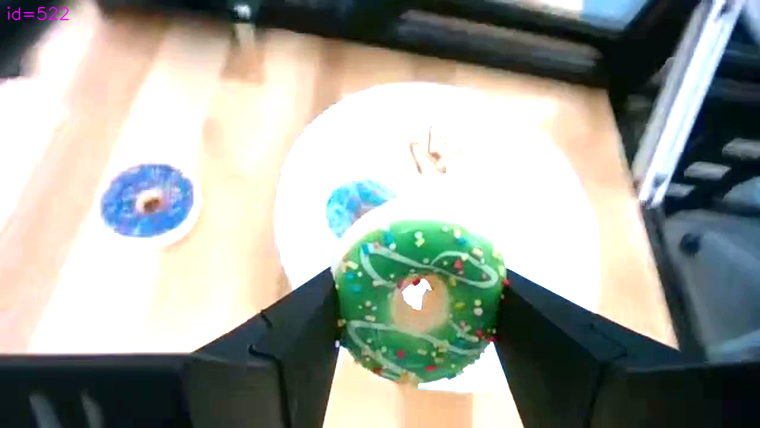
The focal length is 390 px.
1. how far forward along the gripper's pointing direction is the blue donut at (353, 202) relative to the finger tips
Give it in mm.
122mm
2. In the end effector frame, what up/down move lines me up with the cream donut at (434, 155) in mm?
7mm up
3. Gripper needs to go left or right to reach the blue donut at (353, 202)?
left
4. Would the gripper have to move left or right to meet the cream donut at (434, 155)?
right
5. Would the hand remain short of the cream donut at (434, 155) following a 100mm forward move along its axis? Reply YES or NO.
YES
